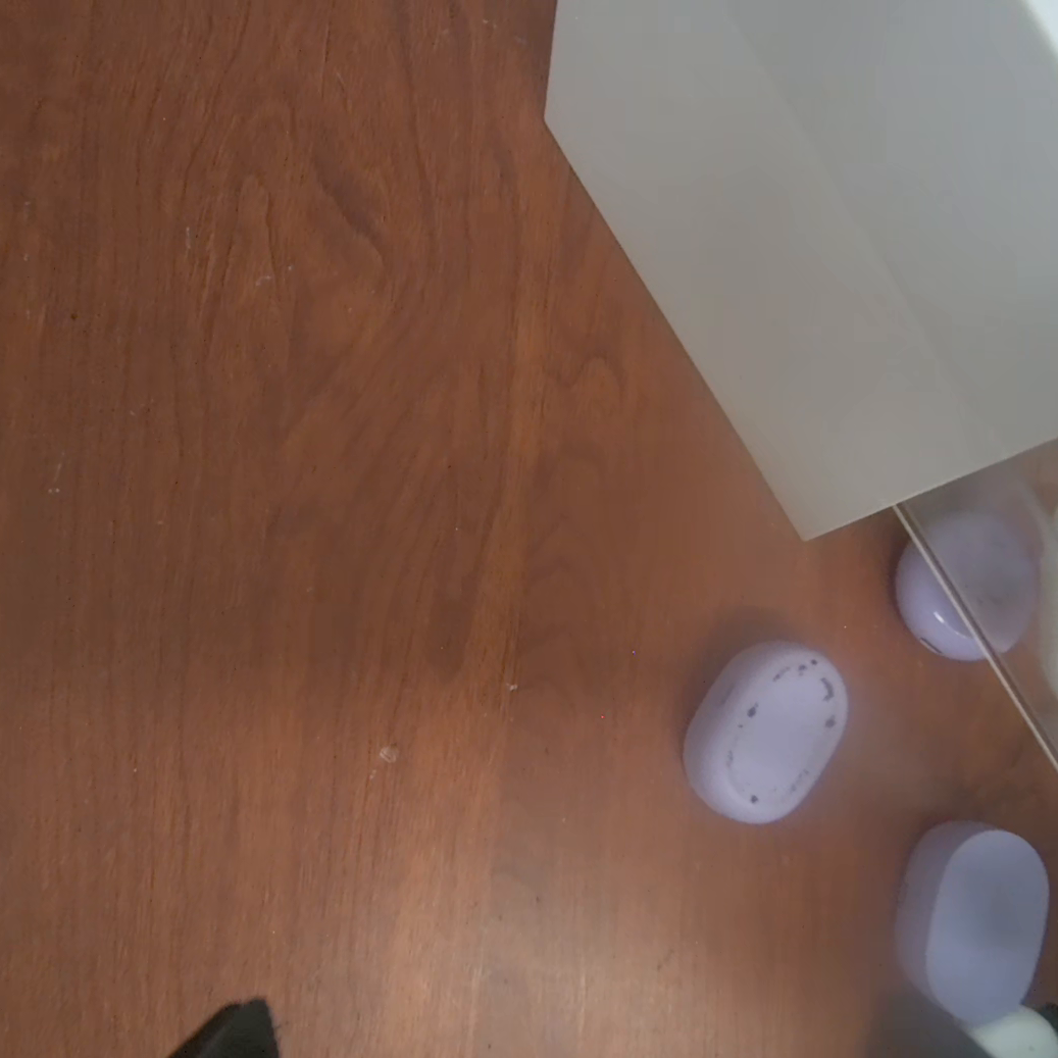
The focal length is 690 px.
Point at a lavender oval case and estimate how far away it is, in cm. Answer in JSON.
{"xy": [766, 728], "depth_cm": 21.4}
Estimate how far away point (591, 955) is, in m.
0.23
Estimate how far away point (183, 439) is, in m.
0.22
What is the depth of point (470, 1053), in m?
0.23
